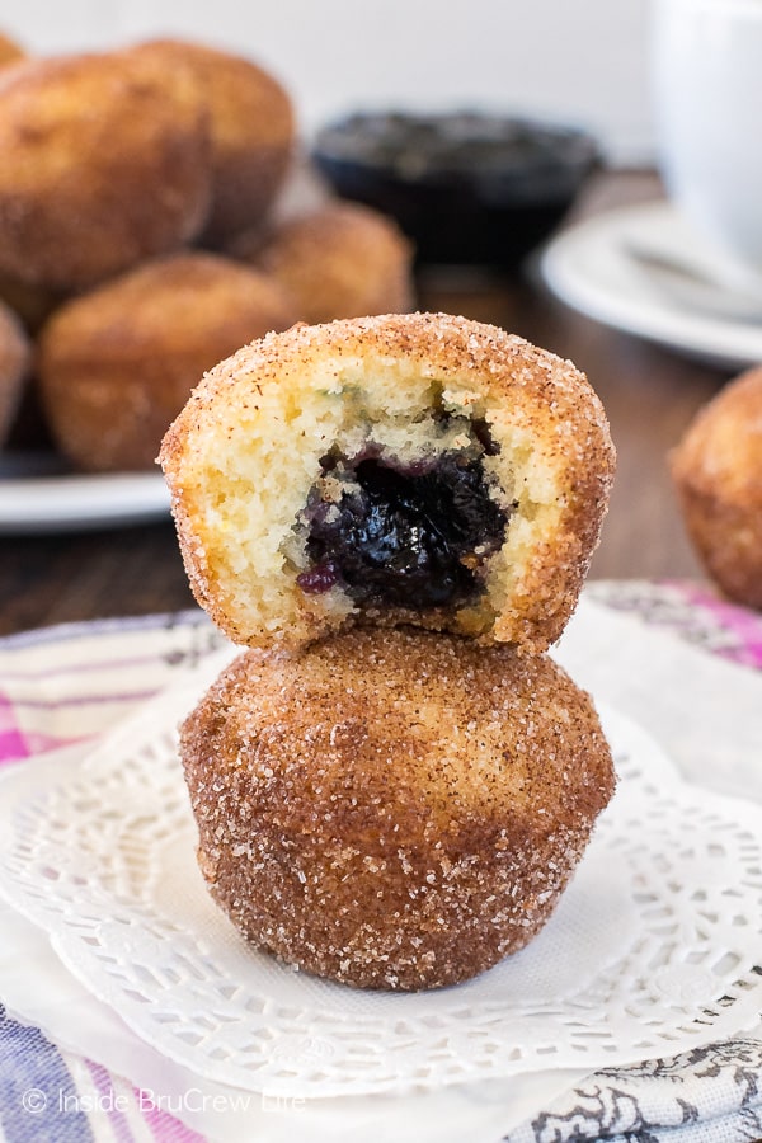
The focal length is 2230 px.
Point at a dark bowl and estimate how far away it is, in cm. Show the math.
Location: (460, 178)
Edges: (313, 158), (577, 193)
Apparent size = √((577 − 313)² + (193 − 158)²) = 266 px
Actual size ≈ 7.5 cm
Distance = focal length × actual size ÷ apparent size = 2230 × 7.5 ÷ 266 = 62.9 cm
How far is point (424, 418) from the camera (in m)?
0.281
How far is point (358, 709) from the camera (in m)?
0.289
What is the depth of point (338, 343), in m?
0.277
